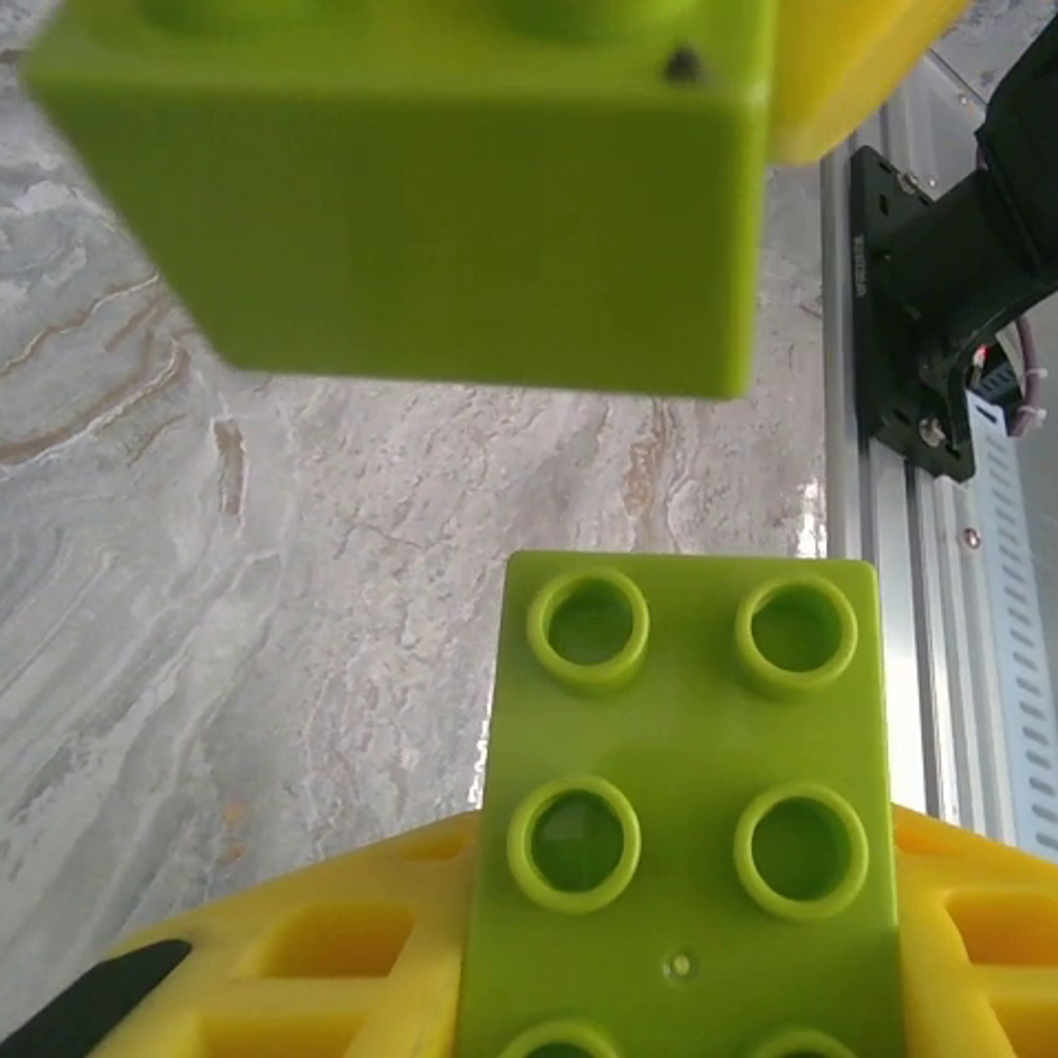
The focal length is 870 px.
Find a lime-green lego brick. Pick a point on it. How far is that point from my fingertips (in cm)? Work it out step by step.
Where the fingertips would meet: pixel (673, 855), depth ≈ 9.3 cm
Lime-green lego brick: pixel (673, 688), depth ≈ 6.8 cm
Ahead = object depth − fingertip depth = 6.8 − 9.3 = -2.5 cm
Right of the fingertips ≈ 0.0 cm
Down from the fingertips ≈ -2.3 cm
Distance = √(ahead² + right² + down²) = √((-2.5)² + 0.0² + (-2.3)²) = 3.4 cm
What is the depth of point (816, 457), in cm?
34.4
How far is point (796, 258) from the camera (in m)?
0.396
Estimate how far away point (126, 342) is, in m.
0.195
